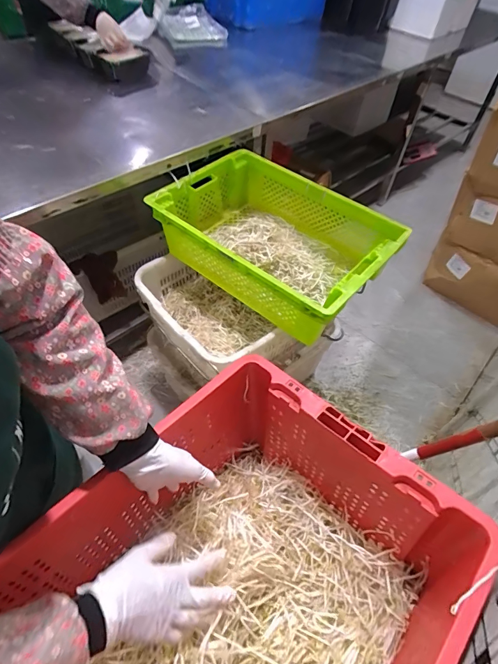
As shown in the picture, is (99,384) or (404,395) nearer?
(99,384)

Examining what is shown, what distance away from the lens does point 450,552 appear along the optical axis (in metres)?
0.500

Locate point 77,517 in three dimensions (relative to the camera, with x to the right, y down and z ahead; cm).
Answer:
(-20.8, 22.5, 46.8)

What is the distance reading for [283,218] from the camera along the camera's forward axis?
1302 millimetres

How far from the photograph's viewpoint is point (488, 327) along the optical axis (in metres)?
1.863

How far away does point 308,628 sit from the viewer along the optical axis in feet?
1.618

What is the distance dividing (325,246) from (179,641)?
1.055 m

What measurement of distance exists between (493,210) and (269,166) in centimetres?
106.0

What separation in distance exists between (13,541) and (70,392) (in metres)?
0.183

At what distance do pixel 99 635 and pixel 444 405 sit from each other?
4.925 ft

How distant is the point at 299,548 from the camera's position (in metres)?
0.582

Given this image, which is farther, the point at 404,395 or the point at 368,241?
the point at 404,395

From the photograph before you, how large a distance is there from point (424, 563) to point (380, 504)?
0.426 ft

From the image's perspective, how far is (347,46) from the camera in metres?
1.898

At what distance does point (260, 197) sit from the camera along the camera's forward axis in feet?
4.247

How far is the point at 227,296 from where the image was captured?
123.9 cm

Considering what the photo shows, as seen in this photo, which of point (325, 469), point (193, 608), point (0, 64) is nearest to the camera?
point (193, 608)

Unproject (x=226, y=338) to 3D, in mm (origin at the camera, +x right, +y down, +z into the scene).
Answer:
(-64, 18, 1116)

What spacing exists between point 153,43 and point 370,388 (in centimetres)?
177.6

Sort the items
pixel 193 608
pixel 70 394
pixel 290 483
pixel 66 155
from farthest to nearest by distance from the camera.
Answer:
pixel 66 155 → pixel 290 483 → pixel 193 608 → pixel 70 394

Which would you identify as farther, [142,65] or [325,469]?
[142,65]

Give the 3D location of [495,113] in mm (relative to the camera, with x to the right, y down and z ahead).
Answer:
(905, -800, 1415)

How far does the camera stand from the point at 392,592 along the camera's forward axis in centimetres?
55.4
